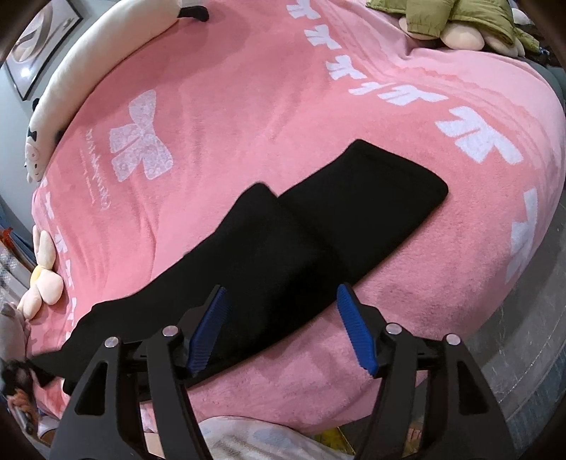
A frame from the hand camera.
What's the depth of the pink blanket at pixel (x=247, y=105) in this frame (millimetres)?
around 464 millimetres
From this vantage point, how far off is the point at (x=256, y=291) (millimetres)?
around 173 millimetres
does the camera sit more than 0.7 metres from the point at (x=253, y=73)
nope
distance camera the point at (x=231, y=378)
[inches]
around 6.2 inches
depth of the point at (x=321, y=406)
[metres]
around 0.125 metres
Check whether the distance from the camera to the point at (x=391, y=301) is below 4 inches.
nope
